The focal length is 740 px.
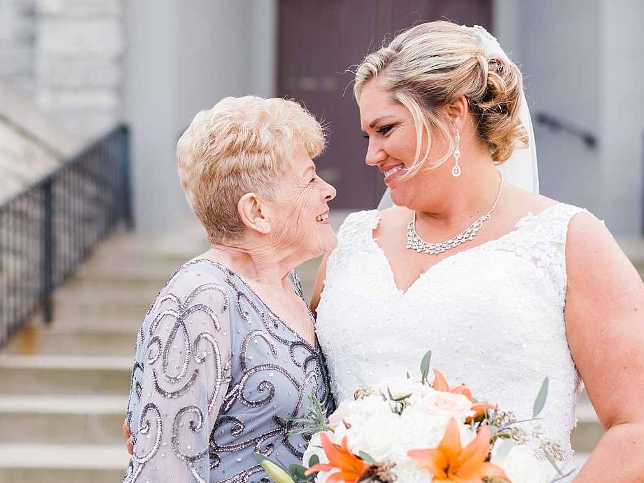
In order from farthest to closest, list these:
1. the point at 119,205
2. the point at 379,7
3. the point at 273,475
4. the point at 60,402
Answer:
the point at 379,7 → the point at 119,205 → the point at 60,402 → the point at 273,475

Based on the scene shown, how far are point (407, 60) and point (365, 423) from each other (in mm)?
942

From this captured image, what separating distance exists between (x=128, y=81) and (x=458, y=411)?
6.59 m

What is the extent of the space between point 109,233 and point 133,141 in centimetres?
97

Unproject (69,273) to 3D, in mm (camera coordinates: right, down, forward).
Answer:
(-2070, 259, 6040)

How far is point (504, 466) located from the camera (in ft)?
3.81

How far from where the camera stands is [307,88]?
28.8ft

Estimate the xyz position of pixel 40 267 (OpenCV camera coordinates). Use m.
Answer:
(-2.25, 0.21, 5.88)

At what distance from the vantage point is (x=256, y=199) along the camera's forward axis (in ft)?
5.59

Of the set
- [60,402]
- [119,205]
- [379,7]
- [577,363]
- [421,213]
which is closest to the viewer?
[577,363]

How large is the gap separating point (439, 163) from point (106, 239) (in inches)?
214

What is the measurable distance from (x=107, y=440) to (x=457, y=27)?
11.4 ft

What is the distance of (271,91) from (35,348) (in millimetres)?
4561

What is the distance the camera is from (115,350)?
530 cm

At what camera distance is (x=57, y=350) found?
17.3 ft

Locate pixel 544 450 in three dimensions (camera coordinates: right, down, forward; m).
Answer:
(0.42, 0.39, 1.39)

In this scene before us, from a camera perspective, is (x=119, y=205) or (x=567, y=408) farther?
(x=119, y=205)

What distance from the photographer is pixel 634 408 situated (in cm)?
154

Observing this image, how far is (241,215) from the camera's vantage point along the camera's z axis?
1702mm

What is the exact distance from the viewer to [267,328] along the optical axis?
1.66 metres

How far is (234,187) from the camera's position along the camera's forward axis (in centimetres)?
169

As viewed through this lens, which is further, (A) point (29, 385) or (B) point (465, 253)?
(A) point (29, 385)

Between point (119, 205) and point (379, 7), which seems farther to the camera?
point (379, 7)
